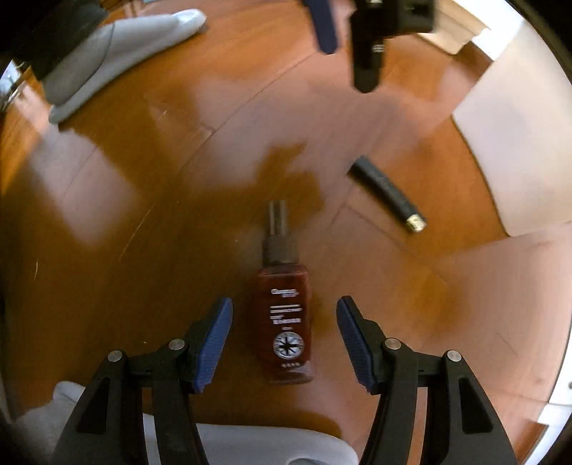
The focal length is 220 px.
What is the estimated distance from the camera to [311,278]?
0.509ft

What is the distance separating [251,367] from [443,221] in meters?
0.22

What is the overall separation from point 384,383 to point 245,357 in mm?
106

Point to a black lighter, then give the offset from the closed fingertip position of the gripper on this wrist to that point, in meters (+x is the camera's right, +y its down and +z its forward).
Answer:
(386, 192), offset (0.083, -0.079, 0.032)

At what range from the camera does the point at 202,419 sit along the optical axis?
0.13 m

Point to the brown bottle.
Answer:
[286,313]

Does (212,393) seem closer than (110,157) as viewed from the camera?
Yes

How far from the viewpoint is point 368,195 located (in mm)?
171

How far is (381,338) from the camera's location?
7.9 centimetres

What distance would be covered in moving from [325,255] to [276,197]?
0.06m

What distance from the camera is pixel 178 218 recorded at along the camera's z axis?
6.11 inches

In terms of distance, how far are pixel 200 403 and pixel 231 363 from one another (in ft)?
0.16

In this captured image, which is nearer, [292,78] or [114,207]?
[114,207]

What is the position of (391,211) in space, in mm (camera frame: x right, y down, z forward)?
(93, -29, 170)

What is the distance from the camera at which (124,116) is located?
6.70 inches

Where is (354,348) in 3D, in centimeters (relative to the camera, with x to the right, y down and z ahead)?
(3.1, 4.5, 8.5)

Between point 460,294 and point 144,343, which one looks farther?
point 460,294

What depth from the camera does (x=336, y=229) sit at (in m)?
0.16

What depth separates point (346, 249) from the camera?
0.16 metres
